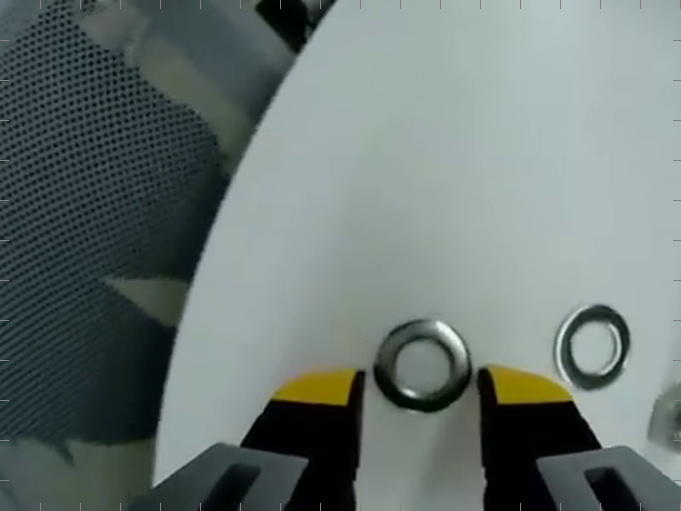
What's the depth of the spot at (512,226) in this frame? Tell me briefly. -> Estimated at 13.2 centimeters.
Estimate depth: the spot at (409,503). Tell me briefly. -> 11.4 centimeters from the camera.
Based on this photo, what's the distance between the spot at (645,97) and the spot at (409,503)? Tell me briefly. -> Approximately 23.8 centimeters.
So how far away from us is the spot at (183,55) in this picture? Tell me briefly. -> The camera is 14.8 centimeters from the spot at (183,55).
